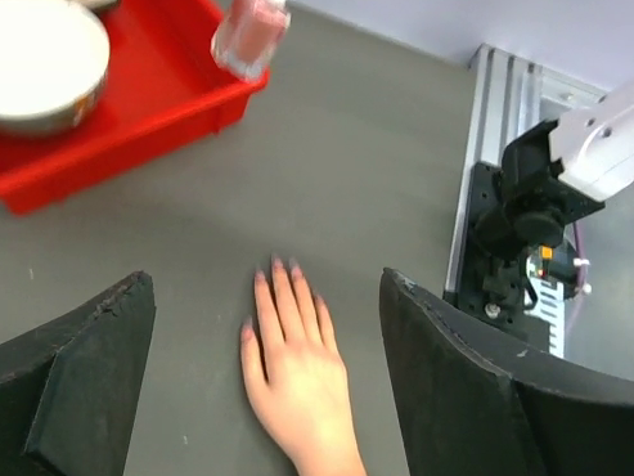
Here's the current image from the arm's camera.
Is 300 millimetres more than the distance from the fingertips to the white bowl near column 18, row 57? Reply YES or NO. NO
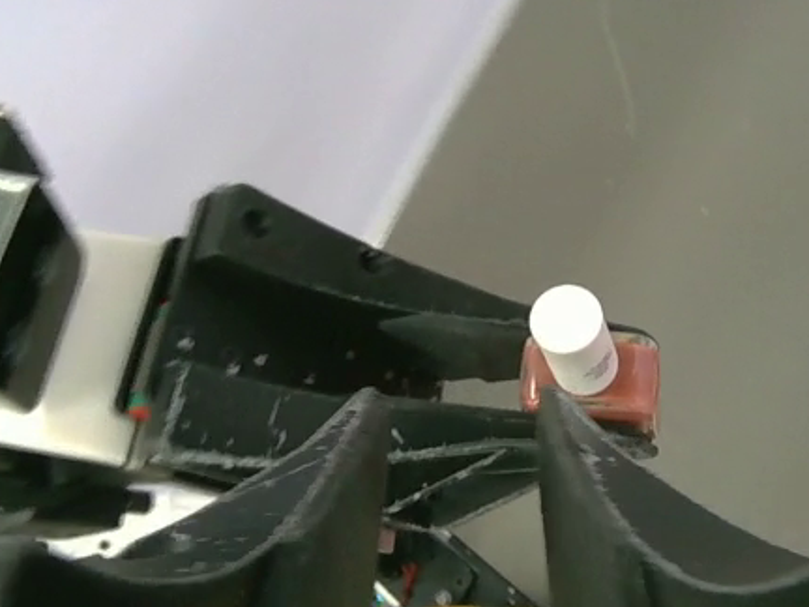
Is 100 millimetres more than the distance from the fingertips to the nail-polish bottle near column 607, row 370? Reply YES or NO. YES
